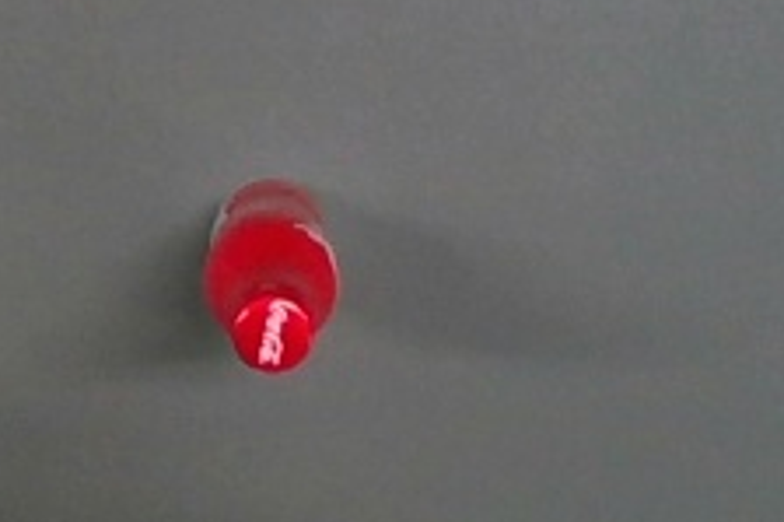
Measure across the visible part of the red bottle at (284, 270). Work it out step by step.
Physical span ≈ 4.8 cm
Edge pixels: (206, 297), (329, 256)
Span in pixels = √((329 − 206)² + (297 − 256)²) = 130 px
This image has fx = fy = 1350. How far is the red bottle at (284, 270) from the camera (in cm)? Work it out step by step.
Depth = focal length × physical span / span in pixels = 1350 × 4.8 / 130 = 49.8 cm
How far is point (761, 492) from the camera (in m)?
0.644
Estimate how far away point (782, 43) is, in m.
0.618
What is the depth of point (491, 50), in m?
0.620
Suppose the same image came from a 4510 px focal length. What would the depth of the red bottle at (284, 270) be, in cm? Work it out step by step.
Depth = focal length × physical span / span in pixels = 4510 × 4.8 / 130 = 166.5 cm
